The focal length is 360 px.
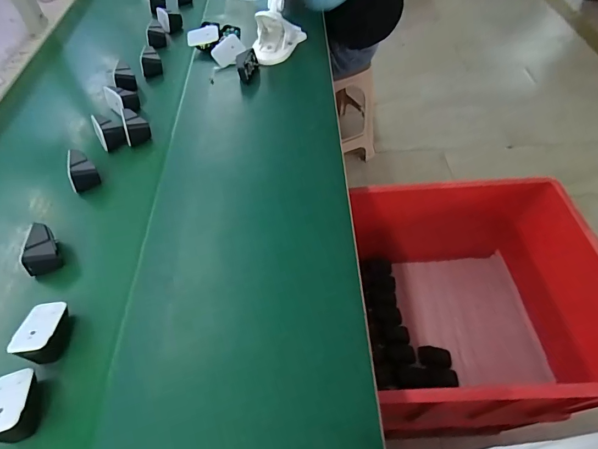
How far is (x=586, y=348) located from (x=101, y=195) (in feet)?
2.99

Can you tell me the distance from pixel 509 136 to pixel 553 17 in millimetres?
1228

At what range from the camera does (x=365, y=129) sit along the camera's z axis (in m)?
1.48

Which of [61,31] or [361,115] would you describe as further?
[361,115]

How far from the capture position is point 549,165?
5.032 ft

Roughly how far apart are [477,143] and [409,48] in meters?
0.74

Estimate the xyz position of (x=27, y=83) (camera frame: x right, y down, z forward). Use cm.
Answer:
(-61.3, -31.8, 78.1)

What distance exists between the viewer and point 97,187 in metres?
0.57

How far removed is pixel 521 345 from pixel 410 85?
5.496ft

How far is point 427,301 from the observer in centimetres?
92.1

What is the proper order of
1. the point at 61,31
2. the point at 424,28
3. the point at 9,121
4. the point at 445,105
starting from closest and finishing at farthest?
the point at 9,121
the point at 61,31
the point at 445,105
the point at 424,28

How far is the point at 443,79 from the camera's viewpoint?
1952mm

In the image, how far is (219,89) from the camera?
0.72 meters

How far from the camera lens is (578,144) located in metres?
1.49

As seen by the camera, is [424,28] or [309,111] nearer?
[309,111]

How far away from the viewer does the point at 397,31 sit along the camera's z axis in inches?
87.39

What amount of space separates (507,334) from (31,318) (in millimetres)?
924

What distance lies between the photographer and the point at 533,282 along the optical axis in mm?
835

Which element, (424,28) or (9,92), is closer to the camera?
(9,92)

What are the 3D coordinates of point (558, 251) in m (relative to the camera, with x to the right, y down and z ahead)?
(0.524, 0.055, 0.766)

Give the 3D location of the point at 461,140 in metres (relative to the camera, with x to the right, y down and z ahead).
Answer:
(0.810, -0.422, 1.868)

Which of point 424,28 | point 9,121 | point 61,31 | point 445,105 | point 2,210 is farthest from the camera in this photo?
point 424,28

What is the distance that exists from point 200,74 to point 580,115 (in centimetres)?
147.5
